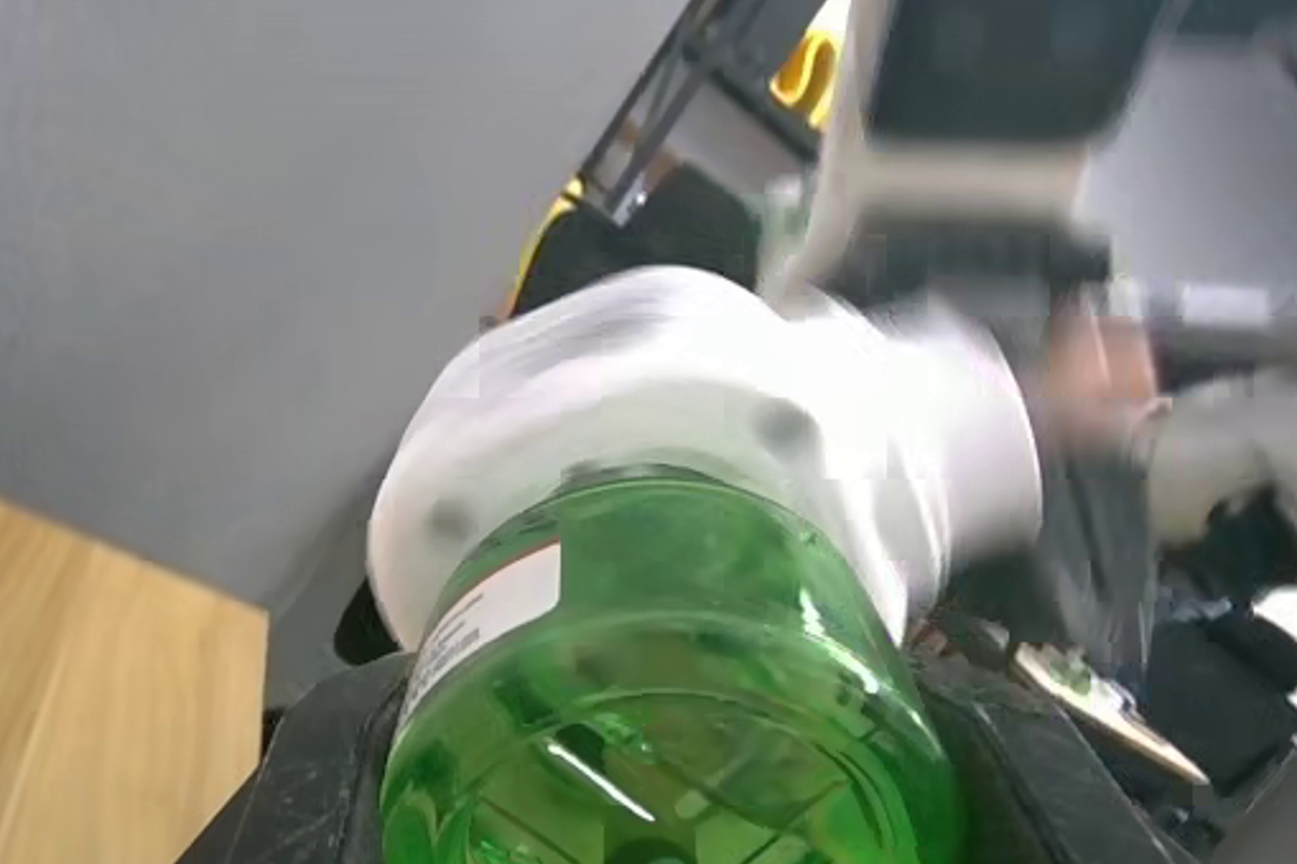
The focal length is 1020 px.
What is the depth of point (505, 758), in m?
0.072
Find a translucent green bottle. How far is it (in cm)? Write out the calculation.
Pixel: (663, 730)
Edges: (386, 769), (951, 769)
Size in pixels = 951 - 386 = 565 px
Actual size ~ 4.0 cm
Depth = focal length * actual size / size in pixels = 1020 * 4.0 / 565 = 7.2 cm
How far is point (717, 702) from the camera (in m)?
0.070
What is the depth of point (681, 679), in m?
0.069
